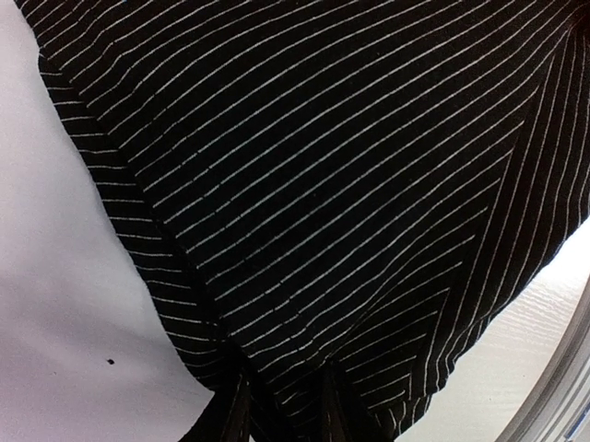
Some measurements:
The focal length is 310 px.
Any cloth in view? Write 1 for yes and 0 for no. 1
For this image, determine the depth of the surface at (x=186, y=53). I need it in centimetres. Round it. The camera sees the surface at (x=186, y=53) at a depth of 7 centimeters.
